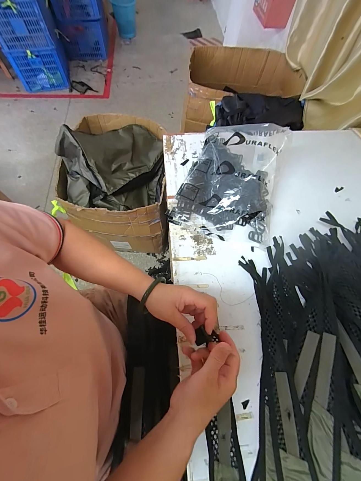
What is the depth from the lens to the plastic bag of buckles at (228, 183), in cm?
55.9
